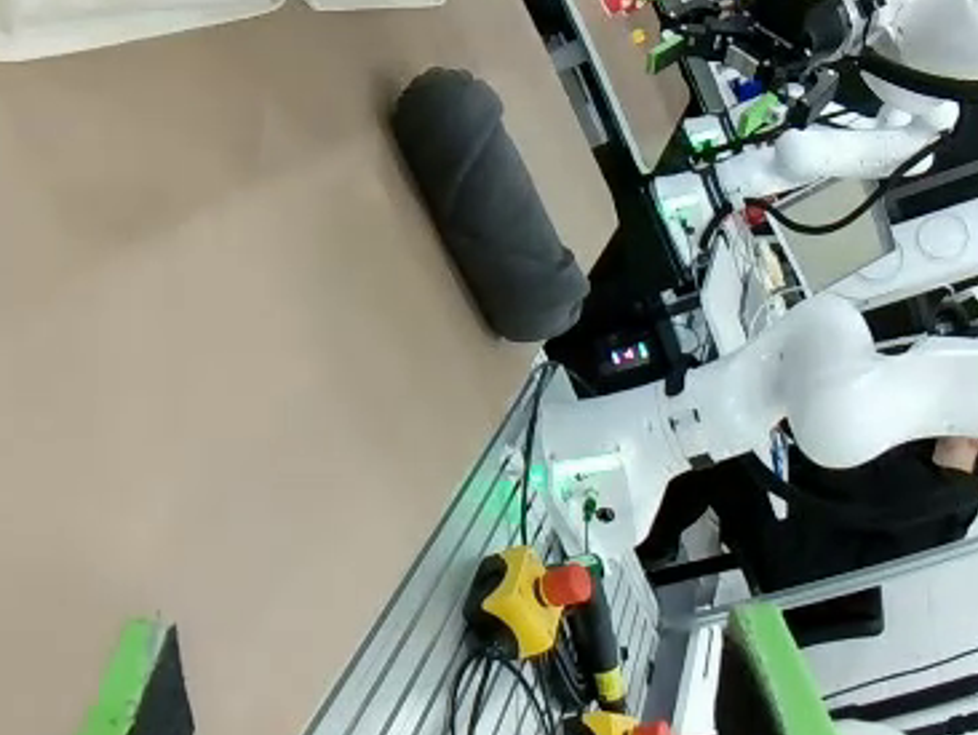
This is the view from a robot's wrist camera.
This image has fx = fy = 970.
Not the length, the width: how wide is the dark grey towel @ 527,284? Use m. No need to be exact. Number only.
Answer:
0.08
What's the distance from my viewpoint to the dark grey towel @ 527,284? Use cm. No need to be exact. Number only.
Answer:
69
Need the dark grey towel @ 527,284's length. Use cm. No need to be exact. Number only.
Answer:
21
